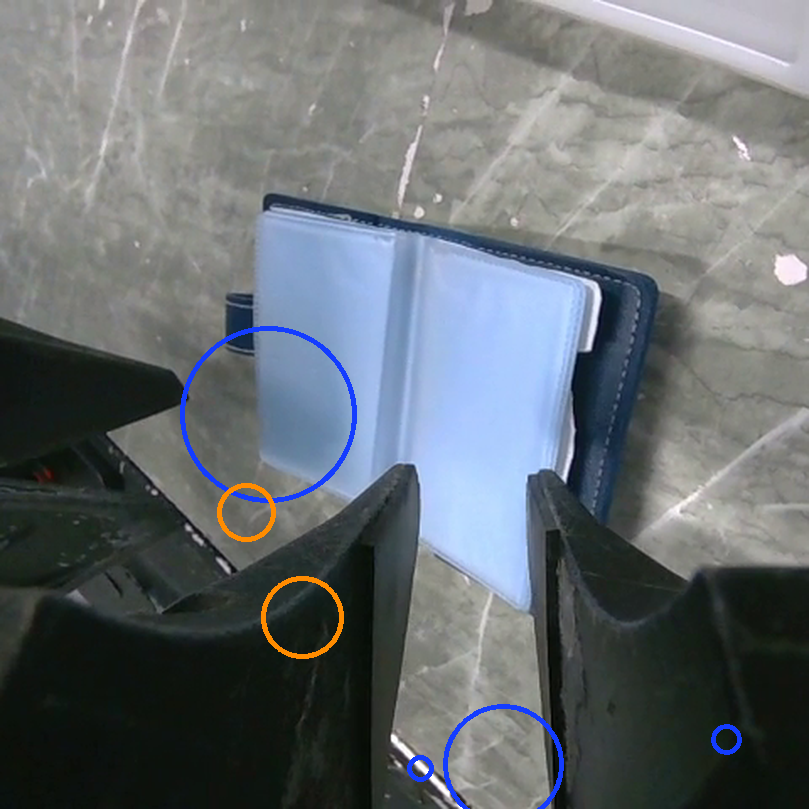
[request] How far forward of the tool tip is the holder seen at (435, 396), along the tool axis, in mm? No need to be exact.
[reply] 47 mm
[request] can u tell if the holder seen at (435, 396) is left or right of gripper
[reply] left
